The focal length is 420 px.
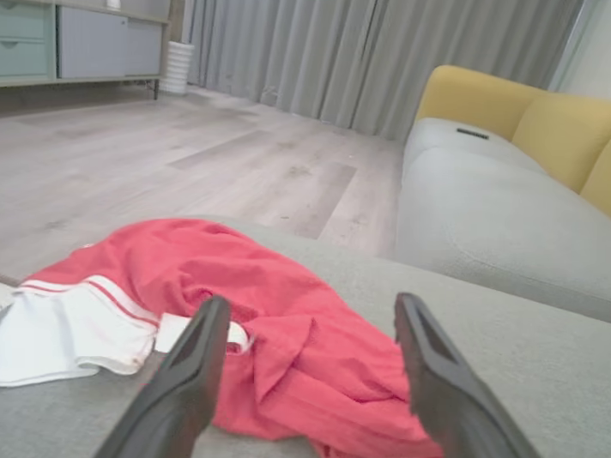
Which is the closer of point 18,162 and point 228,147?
point 18,162

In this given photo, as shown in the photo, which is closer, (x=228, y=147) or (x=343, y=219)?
(x=343, y=219)

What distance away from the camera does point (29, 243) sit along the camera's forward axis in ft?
3.416

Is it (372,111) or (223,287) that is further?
(372,111)

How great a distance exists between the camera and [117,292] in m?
0.307

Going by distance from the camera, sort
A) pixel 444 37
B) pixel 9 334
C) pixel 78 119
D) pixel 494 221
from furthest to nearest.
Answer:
pixel 444 37
pixel 78 119
pixel 494 221
pixel 9 334

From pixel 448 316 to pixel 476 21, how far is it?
144.22 inches

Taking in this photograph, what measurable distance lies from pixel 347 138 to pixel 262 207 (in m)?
1.967

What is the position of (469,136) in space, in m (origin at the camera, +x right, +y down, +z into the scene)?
(0.761, -0.425, 1.981)

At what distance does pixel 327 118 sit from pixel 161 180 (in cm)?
250.6

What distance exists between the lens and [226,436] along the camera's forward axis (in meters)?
0.226

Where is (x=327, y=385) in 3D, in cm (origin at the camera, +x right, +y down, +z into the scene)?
(1.3, 9.2, 23.8)

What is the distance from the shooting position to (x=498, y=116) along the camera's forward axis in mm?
2726

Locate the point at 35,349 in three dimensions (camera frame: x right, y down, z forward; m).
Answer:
(-0.172, 0.077, 0.259)

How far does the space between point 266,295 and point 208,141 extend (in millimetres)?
2111

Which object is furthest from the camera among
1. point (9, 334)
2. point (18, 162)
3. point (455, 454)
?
point (18, 162)

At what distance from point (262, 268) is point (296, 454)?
0.465ft

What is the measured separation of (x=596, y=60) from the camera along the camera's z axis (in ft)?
8.575

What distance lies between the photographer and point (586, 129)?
1.680 metres

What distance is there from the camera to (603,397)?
31.9 cm

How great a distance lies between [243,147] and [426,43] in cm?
205.2

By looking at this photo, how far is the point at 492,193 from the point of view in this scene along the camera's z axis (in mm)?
997

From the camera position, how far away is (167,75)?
3.183 meters
